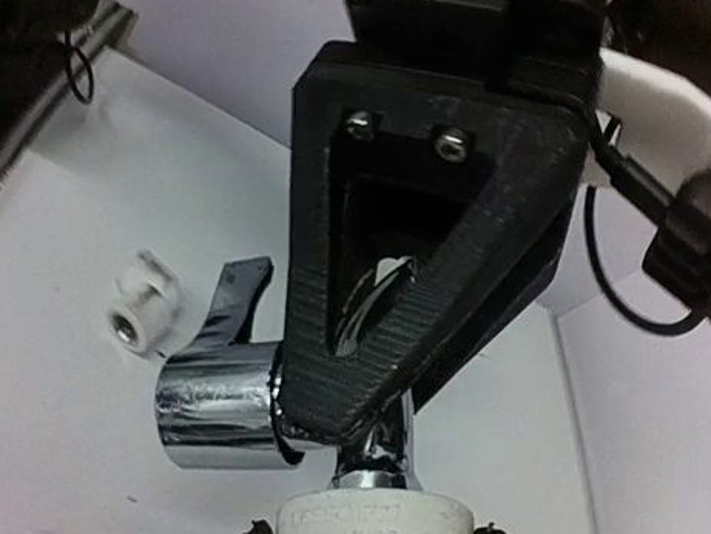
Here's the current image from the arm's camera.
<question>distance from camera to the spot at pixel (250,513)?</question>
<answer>12.8 in</answer>
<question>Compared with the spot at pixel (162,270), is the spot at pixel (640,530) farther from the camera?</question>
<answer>Yes</answer>
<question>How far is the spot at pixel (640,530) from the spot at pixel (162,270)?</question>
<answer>24.8 in</answer>
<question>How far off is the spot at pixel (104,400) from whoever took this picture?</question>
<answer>12.0 in</answer>
